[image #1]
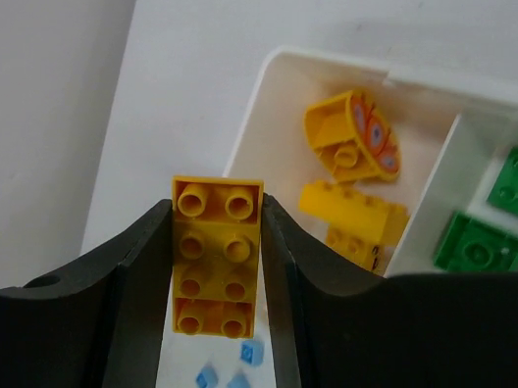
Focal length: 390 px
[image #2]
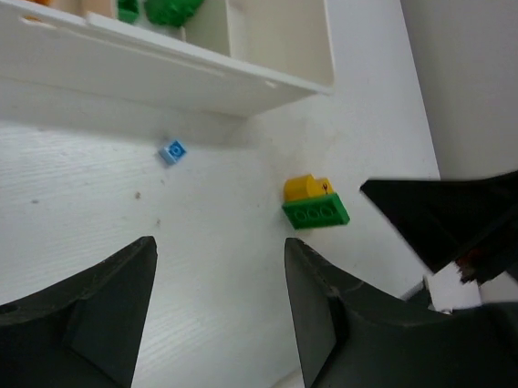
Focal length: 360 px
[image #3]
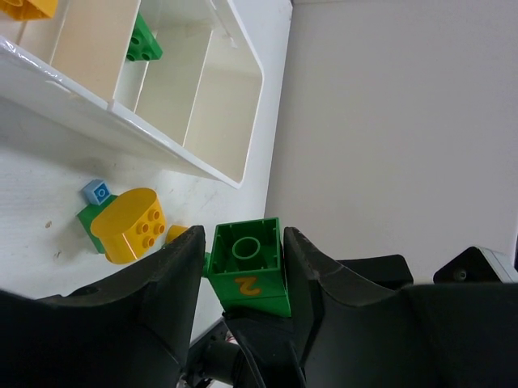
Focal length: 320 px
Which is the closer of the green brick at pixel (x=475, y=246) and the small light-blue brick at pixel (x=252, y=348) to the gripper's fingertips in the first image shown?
The green brick.
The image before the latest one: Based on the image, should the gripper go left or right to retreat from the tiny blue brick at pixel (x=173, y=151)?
Right.
